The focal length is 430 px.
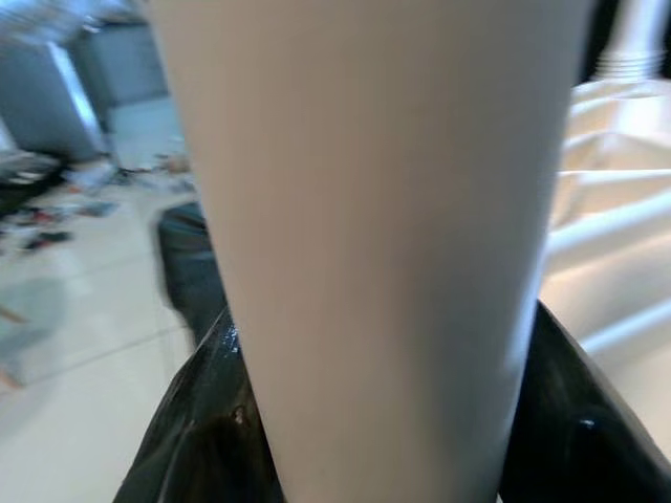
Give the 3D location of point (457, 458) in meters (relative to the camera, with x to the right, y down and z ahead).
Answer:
(0.016, 0.029, 0.056)

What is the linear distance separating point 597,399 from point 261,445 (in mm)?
48

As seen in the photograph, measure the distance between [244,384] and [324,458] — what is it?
15mm

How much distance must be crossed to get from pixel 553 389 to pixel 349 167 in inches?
1.67

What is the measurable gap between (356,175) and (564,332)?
43 mm

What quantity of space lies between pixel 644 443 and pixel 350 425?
0.128 feet

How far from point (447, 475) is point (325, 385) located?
21mm

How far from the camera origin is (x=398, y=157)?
0.155 feet

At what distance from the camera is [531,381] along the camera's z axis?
0.06m

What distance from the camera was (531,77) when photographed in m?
0.05

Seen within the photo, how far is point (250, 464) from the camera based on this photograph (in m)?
0.06

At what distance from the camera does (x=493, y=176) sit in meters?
0.05

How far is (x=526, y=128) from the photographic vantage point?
1.94 inches

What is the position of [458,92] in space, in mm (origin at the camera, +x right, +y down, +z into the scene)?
(13, -17, 45)

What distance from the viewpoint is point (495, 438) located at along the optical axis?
0.06 metres

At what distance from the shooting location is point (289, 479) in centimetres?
6.3

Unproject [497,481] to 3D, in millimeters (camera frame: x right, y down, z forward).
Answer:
(24, 35, 62)

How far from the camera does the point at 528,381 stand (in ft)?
0.20
